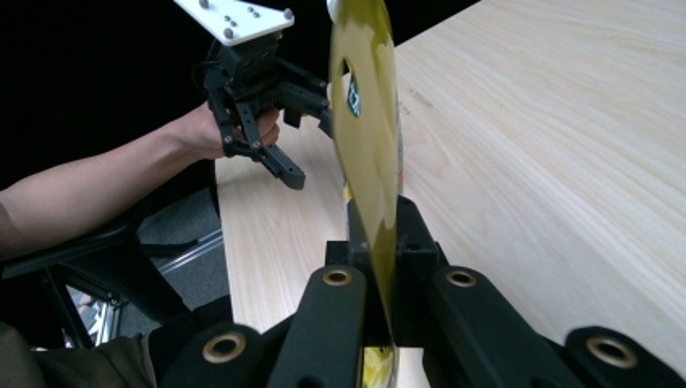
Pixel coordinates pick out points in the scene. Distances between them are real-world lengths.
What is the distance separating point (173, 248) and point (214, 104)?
1.24 meters

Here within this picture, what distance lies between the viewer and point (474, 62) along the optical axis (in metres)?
0.44

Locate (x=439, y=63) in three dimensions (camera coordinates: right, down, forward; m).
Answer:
(0.129, -0.174, 0.469)

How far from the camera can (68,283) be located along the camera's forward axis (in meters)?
1.22

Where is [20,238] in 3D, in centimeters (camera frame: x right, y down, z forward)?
(-39.2, 5.4, 42.4)

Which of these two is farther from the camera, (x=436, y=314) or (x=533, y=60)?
(x=533, y=60)

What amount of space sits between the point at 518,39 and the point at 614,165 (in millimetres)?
228

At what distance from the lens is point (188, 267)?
1331 mm

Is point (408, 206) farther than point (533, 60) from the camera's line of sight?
No

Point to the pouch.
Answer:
(368, 136)

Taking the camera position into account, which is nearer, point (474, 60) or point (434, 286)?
point (434, 286)

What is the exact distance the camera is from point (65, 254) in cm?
45.0

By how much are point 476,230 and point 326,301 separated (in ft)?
0.86

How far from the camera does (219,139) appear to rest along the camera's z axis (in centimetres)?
36.8

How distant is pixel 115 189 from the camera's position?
413 millimetres

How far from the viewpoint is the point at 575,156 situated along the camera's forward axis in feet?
1.01

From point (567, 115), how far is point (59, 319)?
4.878 feet

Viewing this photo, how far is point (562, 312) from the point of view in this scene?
0.778 ft
